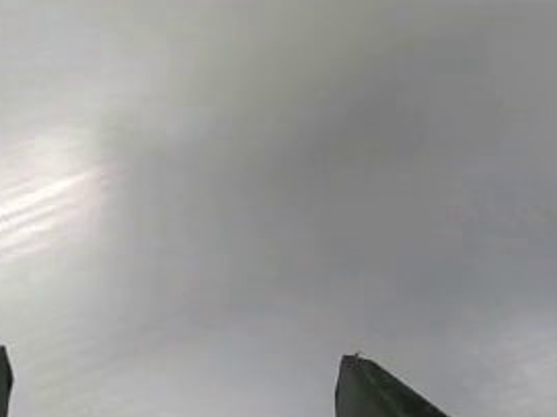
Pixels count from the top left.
what is distance of pixel [44, 77] to the camera
A rough figure will do.

about 27 centimetres

Give the depth of pixel [319, 46] relative to the camera. A rough figure will do.

about 28 centimetres

How far is pixel [288, 91] from where the picture was taken? A rough figure will do.

about 28 centimetres

Has pixel [348, 214] got more than 60 centimetres of space between it and the camera?

no

Depth to pixel [459, 97], please. A rough figure will do.

about 28 centimetres

What distance is pixel [370, 72] from the camera at? A rough figure will do.

about 28 centimetres

